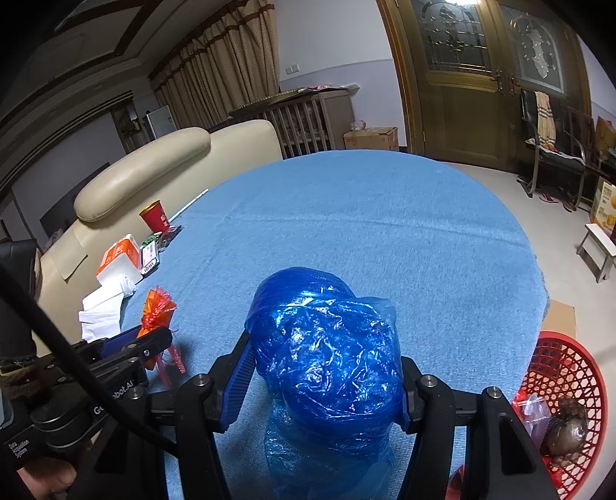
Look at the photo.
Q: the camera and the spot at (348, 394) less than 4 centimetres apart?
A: No.
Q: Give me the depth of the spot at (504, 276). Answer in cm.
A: 19.6 centimetres.
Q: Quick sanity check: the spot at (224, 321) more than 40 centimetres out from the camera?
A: No.
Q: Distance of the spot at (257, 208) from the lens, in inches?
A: 18.2 inches.
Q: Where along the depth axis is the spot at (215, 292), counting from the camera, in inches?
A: 11.5 inches.
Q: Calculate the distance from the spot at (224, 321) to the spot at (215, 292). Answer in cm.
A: 5.9 centimetres.
